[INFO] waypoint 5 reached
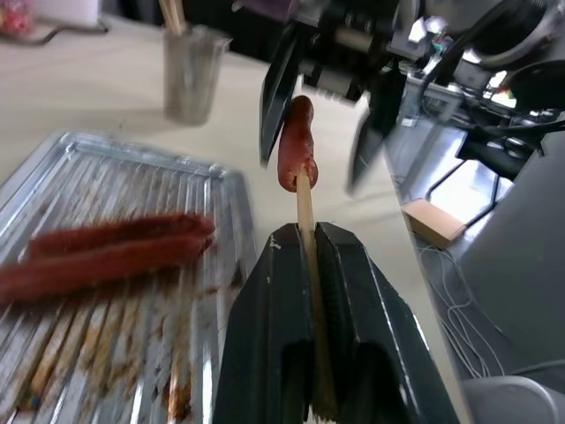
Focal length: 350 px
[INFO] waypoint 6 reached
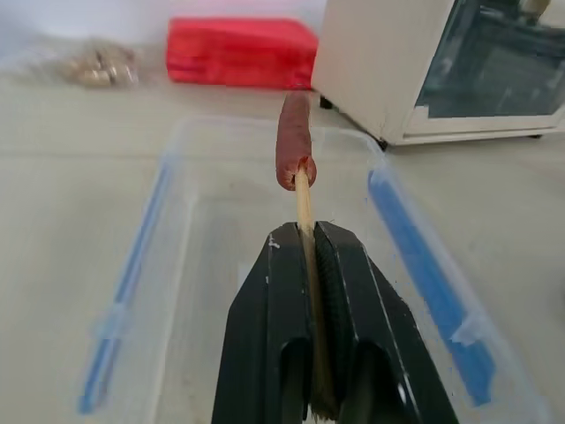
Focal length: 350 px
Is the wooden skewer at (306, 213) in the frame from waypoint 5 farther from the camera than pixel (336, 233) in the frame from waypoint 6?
Yes.
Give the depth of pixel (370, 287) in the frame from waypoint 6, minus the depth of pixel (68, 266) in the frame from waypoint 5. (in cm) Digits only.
-8.7
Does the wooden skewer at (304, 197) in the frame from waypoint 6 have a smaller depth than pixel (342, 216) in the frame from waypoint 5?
Yes.
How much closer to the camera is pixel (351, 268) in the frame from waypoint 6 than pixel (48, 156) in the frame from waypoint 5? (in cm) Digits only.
16.0
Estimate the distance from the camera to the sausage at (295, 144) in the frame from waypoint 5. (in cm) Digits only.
15.0
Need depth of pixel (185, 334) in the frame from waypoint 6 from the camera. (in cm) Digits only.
17.4
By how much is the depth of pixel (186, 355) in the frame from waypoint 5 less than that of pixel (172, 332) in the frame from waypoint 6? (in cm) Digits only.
3.3
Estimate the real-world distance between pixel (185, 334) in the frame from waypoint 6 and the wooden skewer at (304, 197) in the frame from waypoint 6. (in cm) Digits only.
11.0
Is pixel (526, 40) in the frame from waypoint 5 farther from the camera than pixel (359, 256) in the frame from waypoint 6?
Yes.
